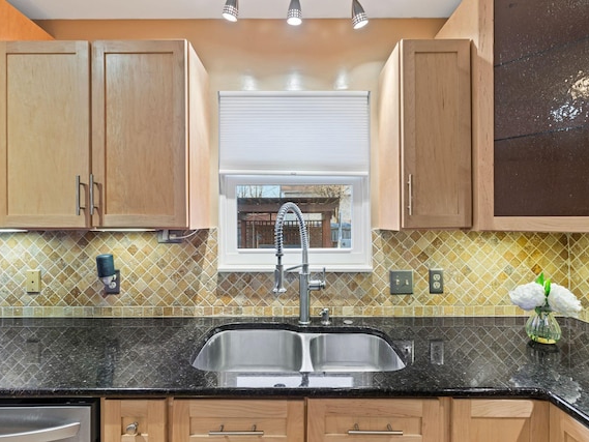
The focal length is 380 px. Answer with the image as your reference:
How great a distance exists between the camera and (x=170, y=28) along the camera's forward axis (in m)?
1.86

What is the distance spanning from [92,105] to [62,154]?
8.9 inches

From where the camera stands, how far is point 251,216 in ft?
6.31

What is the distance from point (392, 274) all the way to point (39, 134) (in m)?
1.61

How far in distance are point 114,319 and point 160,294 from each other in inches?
9.6

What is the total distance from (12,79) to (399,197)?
1580 millimetres

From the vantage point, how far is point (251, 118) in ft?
6.10

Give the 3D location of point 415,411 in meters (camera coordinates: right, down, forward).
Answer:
(0.35, 0.56, 1.11)

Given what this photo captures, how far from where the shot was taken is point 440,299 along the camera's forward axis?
181 centimetres

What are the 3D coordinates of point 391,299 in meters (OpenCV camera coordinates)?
(0.47, 0.38, 1.82)

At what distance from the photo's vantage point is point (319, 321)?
174 centimetres

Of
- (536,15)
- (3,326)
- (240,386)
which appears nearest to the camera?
(240,386)

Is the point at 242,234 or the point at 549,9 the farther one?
the point at 242,234

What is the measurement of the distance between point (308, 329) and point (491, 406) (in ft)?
2.51

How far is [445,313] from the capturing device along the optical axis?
1804 millimetres

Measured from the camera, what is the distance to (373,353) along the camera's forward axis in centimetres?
166

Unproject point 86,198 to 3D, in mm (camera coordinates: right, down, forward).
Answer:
(-809, -88, 1475)

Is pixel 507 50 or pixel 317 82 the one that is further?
pixel 317 82

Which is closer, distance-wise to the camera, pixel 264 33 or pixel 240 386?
pixel 240 386

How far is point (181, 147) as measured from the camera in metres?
1.48

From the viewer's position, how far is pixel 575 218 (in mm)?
1204

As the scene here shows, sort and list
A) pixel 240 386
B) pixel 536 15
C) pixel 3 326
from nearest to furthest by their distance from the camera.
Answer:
pixel 240 386, pixel 536 15, pixel 3 326

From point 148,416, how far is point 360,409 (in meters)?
0.62
